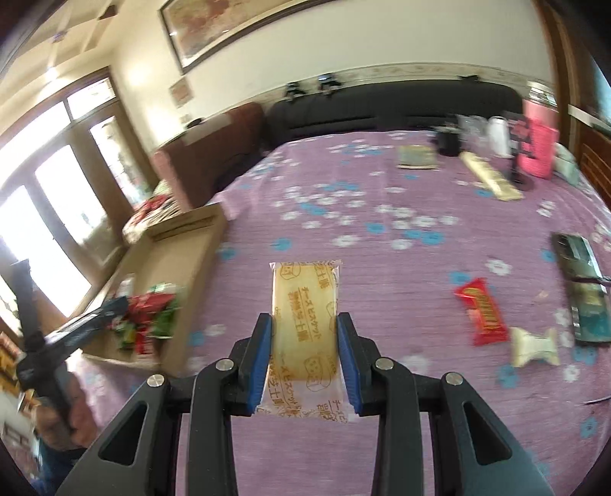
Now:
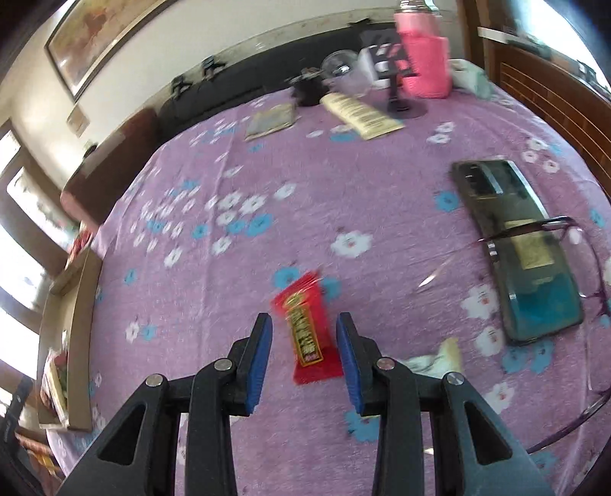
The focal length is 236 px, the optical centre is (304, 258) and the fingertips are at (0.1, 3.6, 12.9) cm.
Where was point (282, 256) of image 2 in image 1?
[454, 264]
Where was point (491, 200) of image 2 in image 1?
[572, 261]
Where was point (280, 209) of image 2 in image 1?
[448, 232]
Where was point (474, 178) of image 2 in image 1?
[564, 245]
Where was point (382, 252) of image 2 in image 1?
[514, 276]
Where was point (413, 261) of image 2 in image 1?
[530, 286]
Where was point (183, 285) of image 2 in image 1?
[363, 265]
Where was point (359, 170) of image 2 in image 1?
[497, 221]
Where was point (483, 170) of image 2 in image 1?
[569, 241]
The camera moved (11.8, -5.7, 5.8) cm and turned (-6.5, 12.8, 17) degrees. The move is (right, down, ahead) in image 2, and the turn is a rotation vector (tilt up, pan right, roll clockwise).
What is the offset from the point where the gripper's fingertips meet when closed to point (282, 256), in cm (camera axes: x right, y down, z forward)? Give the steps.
Same point in image 1: (454, 264)
Lens distortion: too large to triangulate
Estimated depth ≈ 18.1 cm
Right of the camera = (x - centre x) * depth / focal length = (282 - 304) * 18.1 / 236 = -1.7 cm
Down from the camera = (y - centre y) * depth / focal length = (256 - 258) * 18.1 / 236 = -0.2 cm
Offset = (right, down, depth) - fingertips = (-1.7, -0.2, 18.1) - (0.1, 3.6, 12.9) = (-1.8, -3.8, 5.2) cm
Between the fingers? no
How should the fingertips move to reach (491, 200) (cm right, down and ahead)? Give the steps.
Same point in image 1: (572, 261)
Lens distortion: too large to triangulate
Estimated depth ≈ 13.5 cm
Right of the camera ≈ 14.4 cm
Down from the camera ≈ -4.5 cm
Offset = (right, down, depth) - fingertips = (14.4, -4.5, 13.5) - (0.1, 3.6, 12.9) = (14.3, -8.1, 0.6) cm
Between the fingers? no
